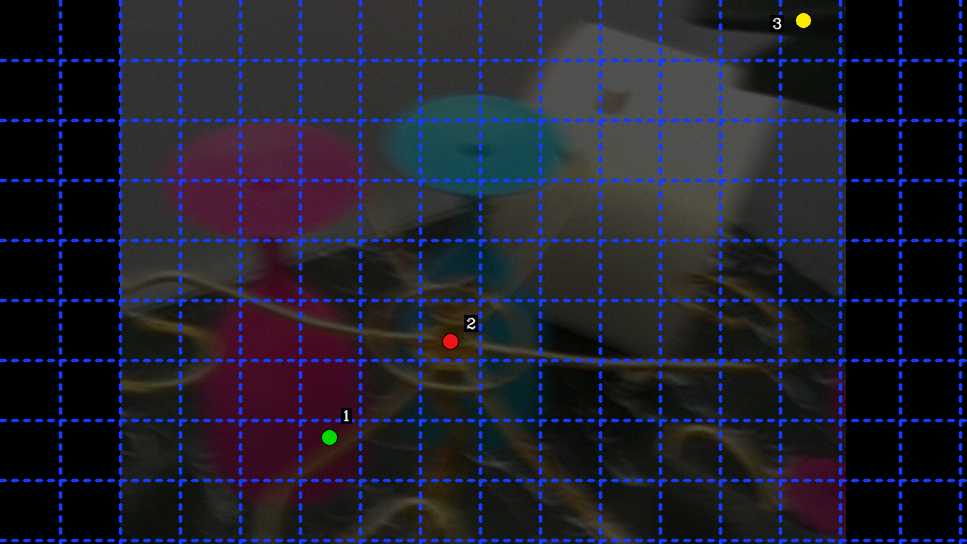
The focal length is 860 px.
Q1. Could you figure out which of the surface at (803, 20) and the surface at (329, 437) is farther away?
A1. the surface at (329, 437)

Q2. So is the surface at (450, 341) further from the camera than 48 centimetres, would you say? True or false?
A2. false

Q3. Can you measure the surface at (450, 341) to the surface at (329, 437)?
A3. about 12.0 centimetres

